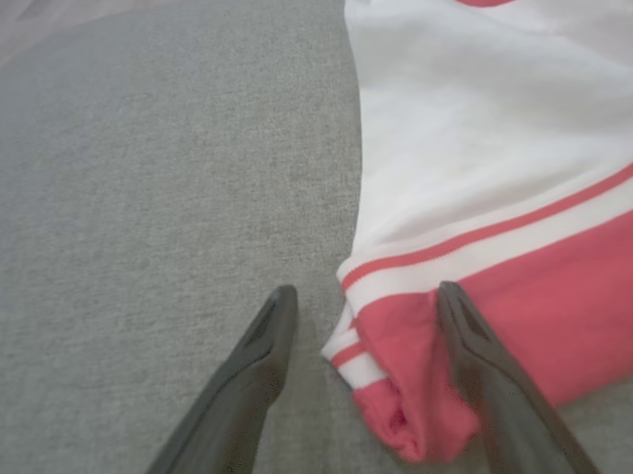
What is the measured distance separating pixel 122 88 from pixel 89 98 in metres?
0.018

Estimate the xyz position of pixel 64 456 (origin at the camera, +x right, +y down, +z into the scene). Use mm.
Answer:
(-67, 59, 99)

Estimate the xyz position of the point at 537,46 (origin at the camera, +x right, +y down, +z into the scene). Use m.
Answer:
(0.072, -0.063, 0.112)

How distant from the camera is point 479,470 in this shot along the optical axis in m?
0.076

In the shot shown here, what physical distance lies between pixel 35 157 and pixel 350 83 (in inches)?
5.87

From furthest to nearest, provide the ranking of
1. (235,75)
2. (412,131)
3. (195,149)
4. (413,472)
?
(235,75) > (195,149) > (412,131) > (413,472)

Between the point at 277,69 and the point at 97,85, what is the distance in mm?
103

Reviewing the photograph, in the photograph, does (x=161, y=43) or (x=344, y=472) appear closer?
(x=344, y=472)

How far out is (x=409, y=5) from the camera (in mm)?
124

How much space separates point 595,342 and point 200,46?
0.231m

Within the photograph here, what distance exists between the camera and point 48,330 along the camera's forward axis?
0.123 m

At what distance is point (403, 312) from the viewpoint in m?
0.094

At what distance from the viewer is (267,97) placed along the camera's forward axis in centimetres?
17.0

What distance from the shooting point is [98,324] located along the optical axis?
12.0 centimetres

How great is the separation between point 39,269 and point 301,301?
9.9 cm

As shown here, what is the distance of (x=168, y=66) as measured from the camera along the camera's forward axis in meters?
0.208

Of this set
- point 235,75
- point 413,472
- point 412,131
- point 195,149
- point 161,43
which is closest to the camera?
point 413,472

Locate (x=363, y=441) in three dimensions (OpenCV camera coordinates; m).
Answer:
(0.011, 0.051, 0.085)

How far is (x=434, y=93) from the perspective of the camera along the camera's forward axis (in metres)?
0.125

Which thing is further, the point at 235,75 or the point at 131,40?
the point at 131,40

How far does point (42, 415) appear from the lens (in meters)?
0.107

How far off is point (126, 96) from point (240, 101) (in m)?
0.067

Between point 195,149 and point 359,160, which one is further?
point 195,149
